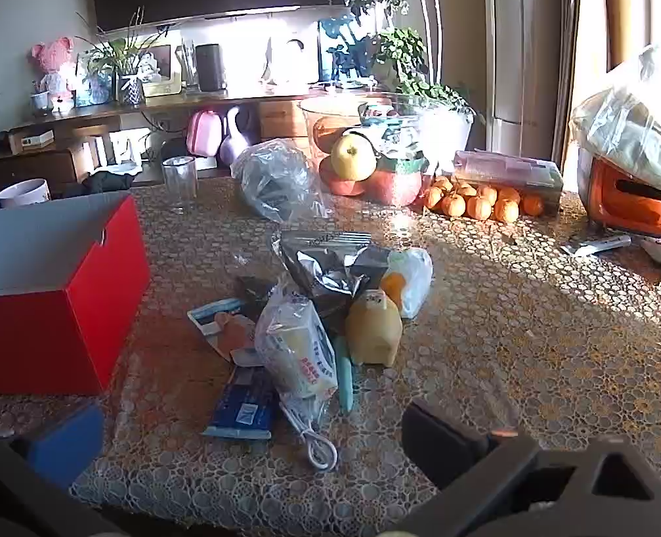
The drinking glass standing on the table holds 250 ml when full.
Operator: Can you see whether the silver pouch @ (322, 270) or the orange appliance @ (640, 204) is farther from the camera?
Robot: orange appliance
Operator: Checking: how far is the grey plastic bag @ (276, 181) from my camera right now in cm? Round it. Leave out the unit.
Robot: 67
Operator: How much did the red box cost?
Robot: Can't tell from the photo.
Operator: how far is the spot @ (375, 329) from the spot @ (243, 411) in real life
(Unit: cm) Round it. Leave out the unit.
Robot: 13
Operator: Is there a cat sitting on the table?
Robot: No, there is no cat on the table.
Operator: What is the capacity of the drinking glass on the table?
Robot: 250 ml
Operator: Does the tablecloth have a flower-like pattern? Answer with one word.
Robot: Yes
